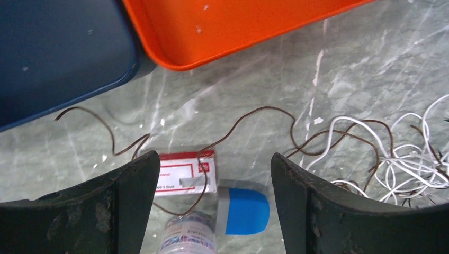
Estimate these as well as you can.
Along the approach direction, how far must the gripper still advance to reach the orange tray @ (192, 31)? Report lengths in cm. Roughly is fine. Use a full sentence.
Projected onto the approach axis, the distance from the fingertips to the orange tray @ (192, 31) comes to 10 centimetres.
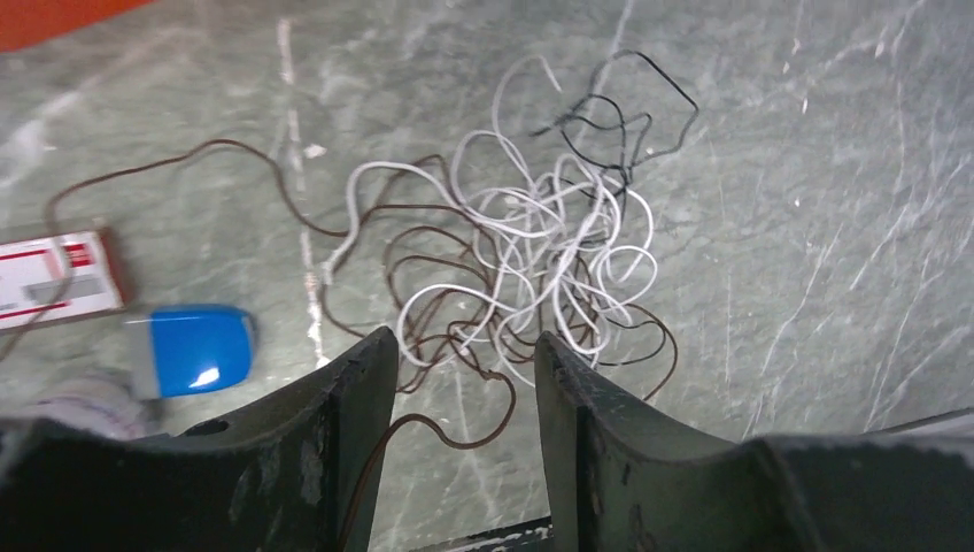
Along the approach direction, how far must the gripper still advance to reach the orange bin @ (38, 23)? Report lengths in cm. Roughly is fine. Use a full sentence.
Projected onto the approach axis, the distance from the fingertips to the orange bin @ (38, 23) comes to 13 centimetres.
